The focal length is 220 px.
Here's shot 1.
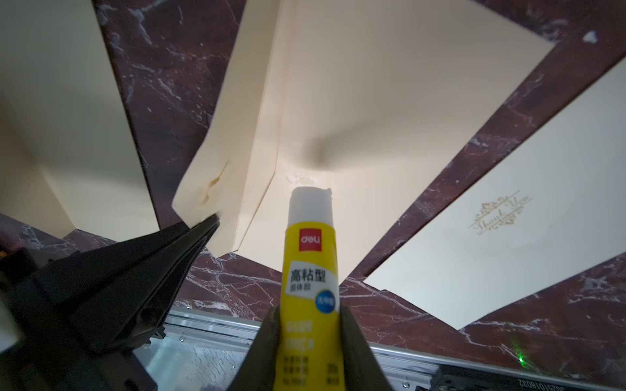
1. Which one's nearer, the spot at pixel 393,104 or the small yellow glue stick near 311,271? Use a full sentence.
Of the small yellow glue stick near 311,271 and the spot at pixel 393,104, the one nearer the lens is the small yellow glue stick near 311,271.
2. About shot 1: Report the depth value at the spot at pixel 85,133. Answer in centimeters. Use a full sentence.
Along the camera's viewing axis, the spot at pixel 85,133 is 17.0 centimeters out.
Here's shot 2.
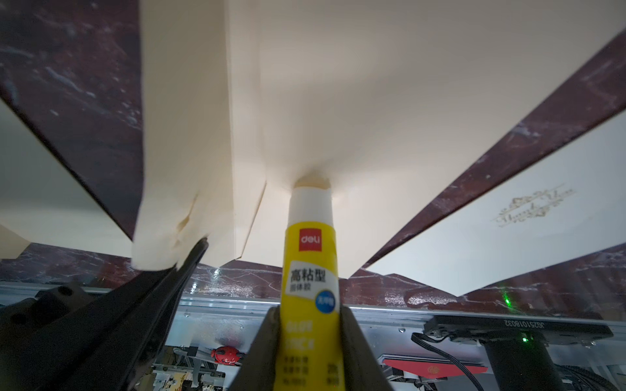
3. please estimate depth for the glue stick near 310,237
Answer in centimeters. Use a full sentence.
The glue stick near 310,237 is at a depth of 9.7 centimeters.
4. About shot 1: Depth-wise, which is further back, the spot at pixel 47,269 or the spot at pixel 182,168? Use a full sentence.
Out of the spot at pixel 47,269 and the spot at pixel 182,168, the one further from the camera is the spot at pixel 182,168.
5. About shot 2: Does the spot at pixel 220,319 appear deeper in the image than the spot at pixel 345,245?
yes
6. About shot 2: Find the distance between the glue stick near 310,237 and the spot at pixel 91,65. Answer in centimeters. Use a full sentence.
The direct distance between the glue stick near 310,237 and the spot at pixel 91,65 works out to 10.6 centimeters.
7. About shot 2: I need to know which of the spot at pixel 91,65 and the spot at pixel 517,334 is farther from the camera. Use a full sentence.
Of the pair the spot at pixel 91,65 and the spot at pixel 517,334, the one farther out is the spot at pixel 517,334.
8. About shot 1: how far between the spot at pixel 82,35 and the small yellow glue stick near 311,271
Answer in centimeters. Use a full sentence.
Taking depth into account, the spot at pixel 82,35 and the small yellow glue stick near 311,271 are 18.1 centimeters apart.
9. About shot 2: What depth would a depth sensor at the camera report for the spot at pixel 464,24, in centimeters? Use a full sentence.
The spot at pixel 464,24 lies at roughly 6.5 centimeters from the camera.
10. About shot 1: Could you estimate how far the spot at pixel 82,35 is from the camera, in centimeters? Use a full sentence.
From the lens, the spot at pixel 82,35 is about 12.9 centimeters away.
